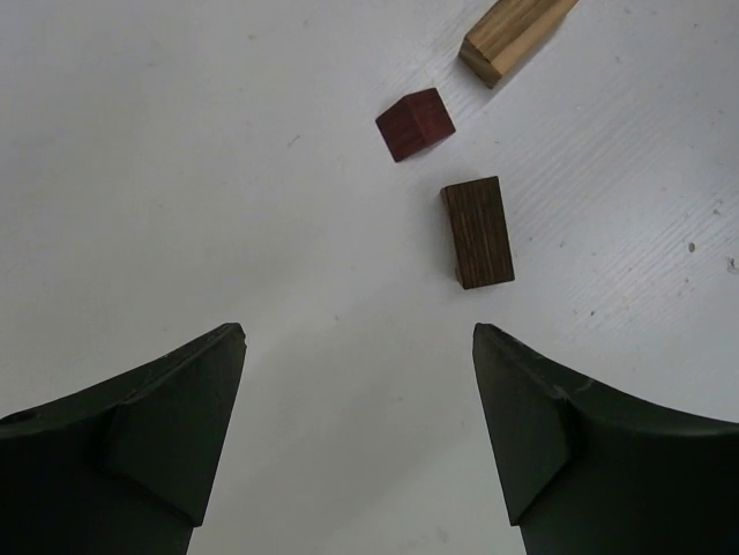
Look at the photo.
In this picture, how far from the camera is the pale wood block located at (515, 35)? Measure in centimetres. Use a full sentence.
In this image, the depth of the pale wood block located at (515, 35) is roughly 23.5 centimetres.
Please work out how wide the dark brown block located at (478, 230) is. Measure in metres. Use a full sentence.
The real width of the dark brown block located at (478, 230) is roughly 0.030 metres.
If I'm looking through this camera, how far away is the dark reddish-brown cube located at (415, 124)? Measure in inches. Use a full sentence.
From where the picture was taken, the dark reddish-brown cube located at (415, 124) is about 10.1 inches away.
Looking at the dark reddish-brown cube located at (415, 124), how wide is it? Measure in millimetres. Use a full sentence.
The physical width of the dark reddish-brown cube located at (415, 124) comes out to 40 millimetres.
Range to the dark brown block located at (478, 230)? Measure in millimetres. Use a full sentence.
Seen from the camera, the dark brown block located at (478, 230) lies at a depth of 253 millimetres.
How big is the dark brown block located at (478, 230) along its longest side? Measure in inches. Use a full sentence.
The physical length of the dark brown block located at (478, 230) comes to roughly 2.3 inches.
